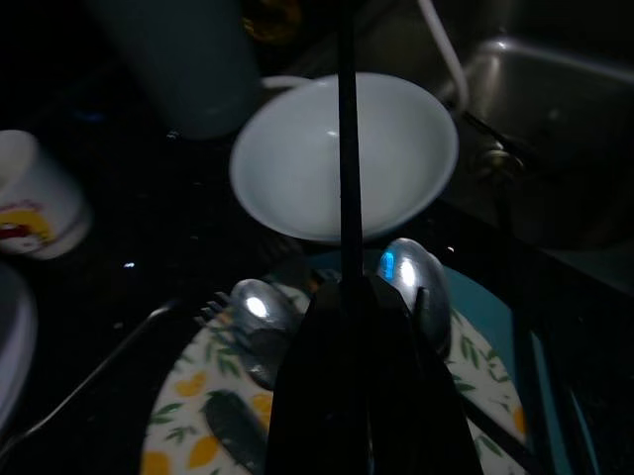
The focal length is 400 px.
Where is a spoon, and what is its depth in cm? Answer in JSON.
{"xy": [403, 257], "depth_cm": 21.9}
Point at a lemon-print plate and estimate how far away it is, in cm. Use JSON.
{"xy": [179, 445], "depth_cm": 20.9}
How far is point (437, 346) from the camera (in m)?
0.206
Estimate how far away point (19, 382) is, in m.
0.263
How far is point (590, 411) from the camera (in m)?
0.204
